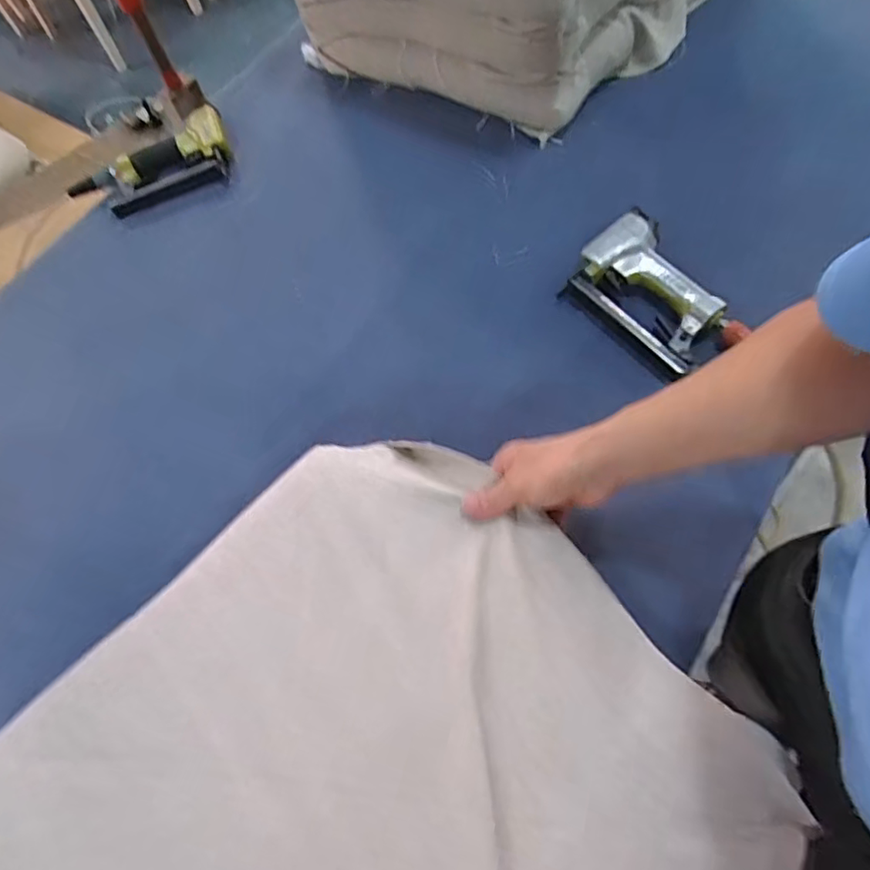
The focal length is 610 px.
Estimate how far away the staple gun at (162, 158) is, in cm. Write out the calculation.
Edge pixels: (70, 197), (215, 108)
Real size: about 25.3 cm
Apparent size = sqrt((215 - 70)^2 + (197 - 108)^2) = 170 px
Depth = focal length * real size / apparent size = 610 * 25.3 / 170 = 90.8 cm
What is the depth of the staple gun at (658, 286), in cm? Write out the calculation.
Edge pixels: (601, 231), (722, 338)
Real size: about 18.4 cm
Apparent size = sqrt((722 - 601)^2 + (338 - 231)^2) = 162 px
Depth = focal length * real size / apparent size = 610 * 18.4 / 162 = 69.3 cm
